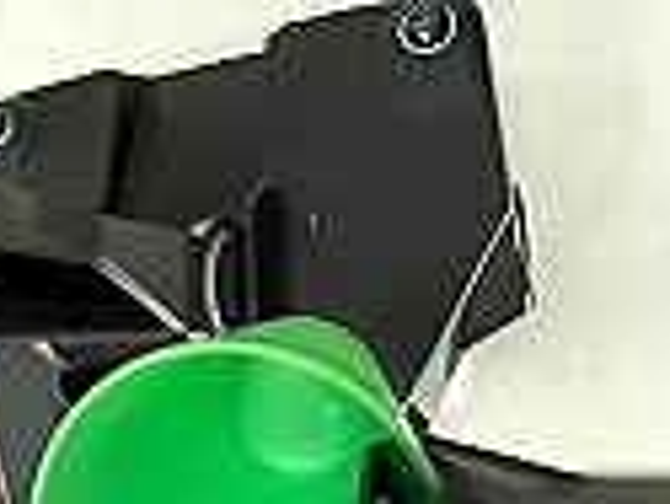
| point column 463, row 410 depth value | 66.8 cm. |
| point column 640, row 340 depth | 62.2 cm. |
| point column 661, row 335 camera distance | 61.7 cm. |
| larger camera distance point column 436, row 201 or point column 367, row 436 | Point column 436, row 201. |
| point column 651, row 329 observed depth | 62.1 cm. |
